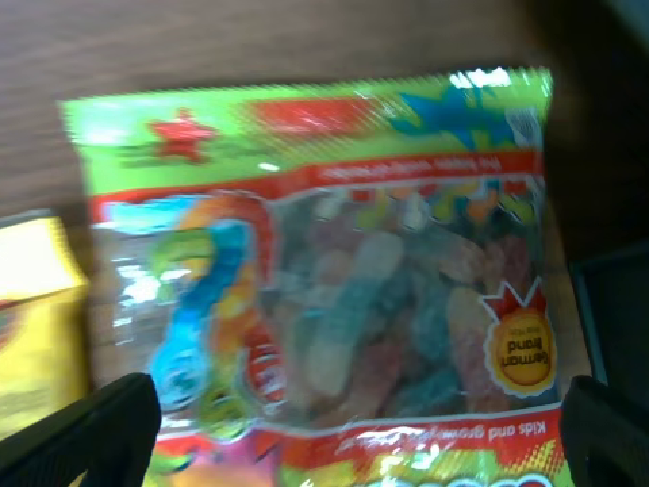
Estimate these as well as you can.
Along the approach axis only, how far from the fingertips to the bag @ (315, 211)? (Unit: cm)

7

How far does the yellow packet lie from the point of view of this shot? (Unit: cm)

13

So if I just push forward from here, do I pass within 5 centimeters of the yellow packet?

no

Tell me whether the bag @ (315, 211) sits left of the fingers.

yes

